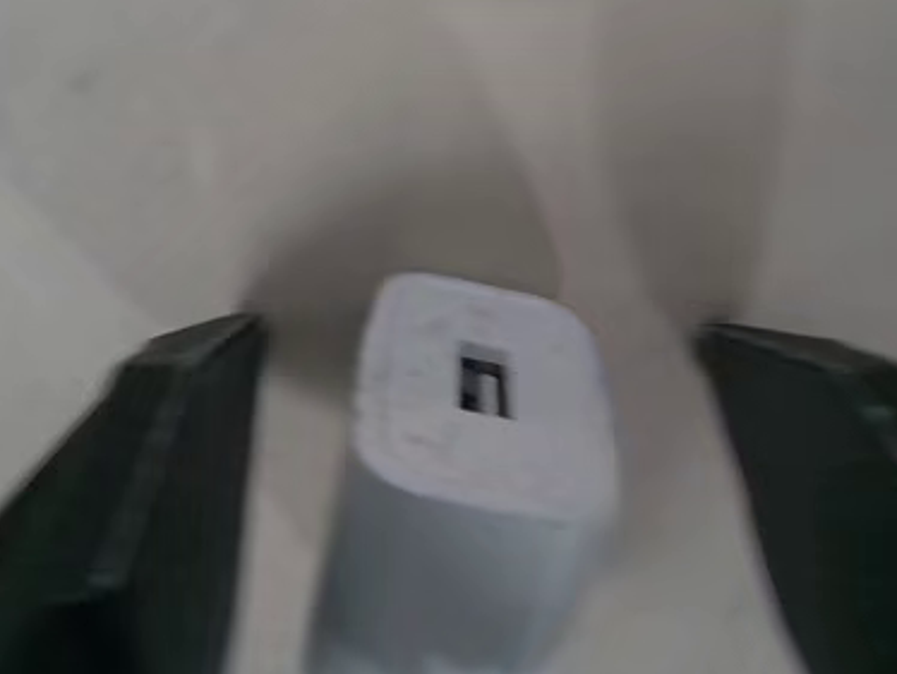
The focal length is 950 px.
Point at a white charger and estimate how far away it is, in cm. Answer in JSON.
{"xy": [478, 507], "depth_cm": 7.7}
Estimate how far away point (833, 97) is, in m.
0.093
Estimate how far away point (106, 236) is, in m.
0.106
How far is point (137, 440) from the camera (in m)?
0.072
